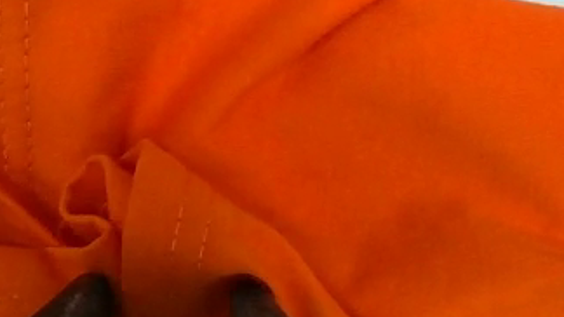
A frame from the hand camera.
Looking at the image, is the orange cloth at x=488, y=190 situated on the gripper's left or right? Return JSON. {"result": "right"}
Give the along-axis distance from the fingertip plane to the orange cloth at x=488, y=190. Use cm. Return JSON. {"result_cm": 2.7}
